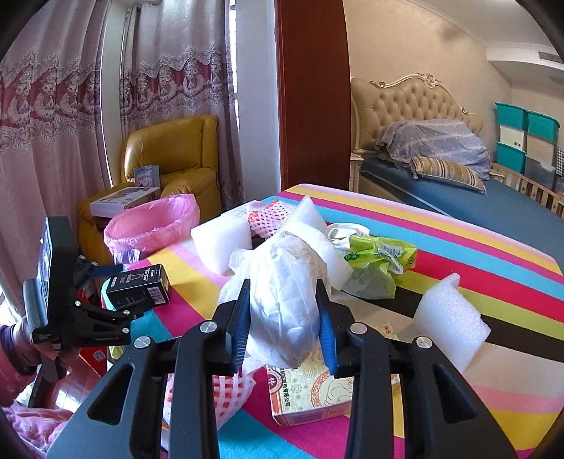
1. Depth estimate for the spot at 452,208, please. Use a full sentence.
The distance between the camera and the spot at 452,208 comes out to 893 millimetres.
2. Depth estimate for the yellow armchair located at 174,157, please. Use a full sentence.
The distance between the camera and the yellow armchair located at 174,157 comes out to 1409 millimetres.
3. Depth estimate for the green bag located at 377,261, please. Use a full sentence.
The distance between the camera and the green bag located at 377,261 comes out to 208 millimetres.
4. Depth estimate for the printed carton located at 313,393, please. Use a full sentence.
The distance between the camera and the printed carton located at 313,393 comes out to 108 millimetres.
5. Depth estimate for the crumpled white plastic bag located at 284,293, please. Use a full sentence.
The distance between the camera and the crumpled white plastic bag located at 284,293 comes out to 101 millimetres.
6. Depth estimate for the spot at 338,398, please. Use a full sentence.
The distance between the camera and the spot at 338,398 comes out to 102 millimetres.
